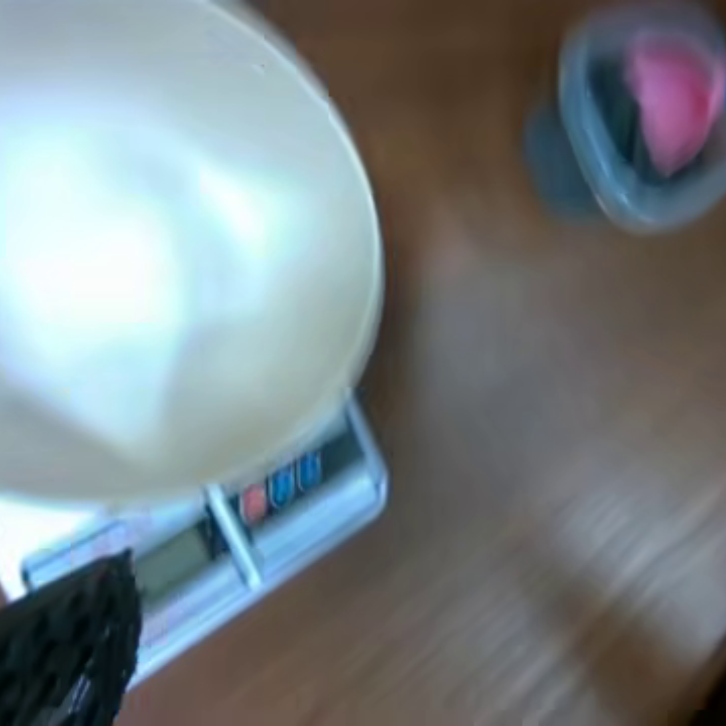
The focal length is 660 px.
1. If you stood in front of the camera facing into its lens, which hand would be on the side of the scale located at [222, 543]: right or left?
Right.
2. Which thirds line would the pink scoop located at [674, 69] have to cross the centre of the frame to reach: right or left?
Left.
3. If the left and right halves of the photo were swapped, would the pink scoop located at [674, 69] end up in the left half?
Yes.
